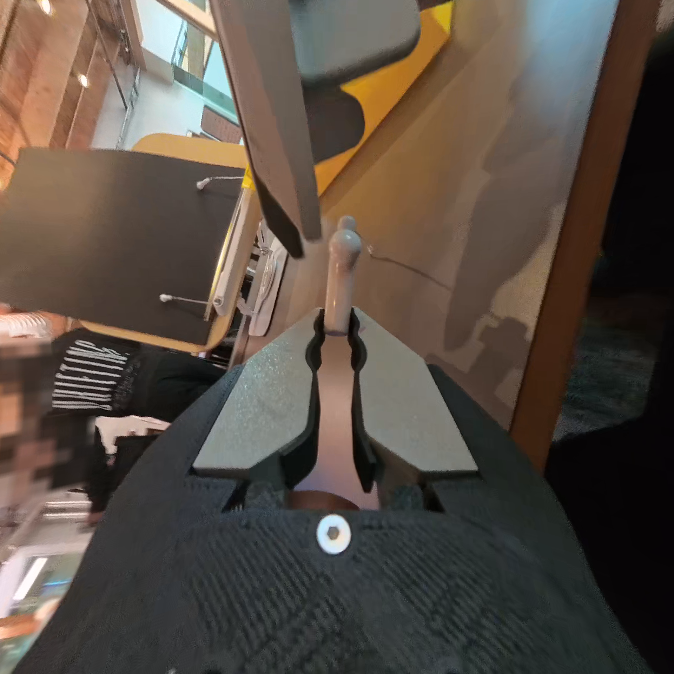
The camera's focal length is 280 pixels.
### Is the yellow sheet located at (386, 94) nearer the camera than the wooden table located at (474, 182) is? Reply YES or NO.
NO

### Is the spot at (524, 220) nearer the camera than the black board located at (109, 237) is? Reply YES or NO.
YES

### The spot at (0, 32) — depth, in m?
Approximately 2.791 meters

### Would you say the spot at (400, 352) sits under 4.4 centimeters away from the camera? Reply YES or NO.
NO

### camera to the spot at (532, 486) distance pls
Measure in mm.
Approximately 61 millimeters

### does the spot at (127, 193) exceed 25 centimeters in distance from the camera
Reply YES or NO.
YES

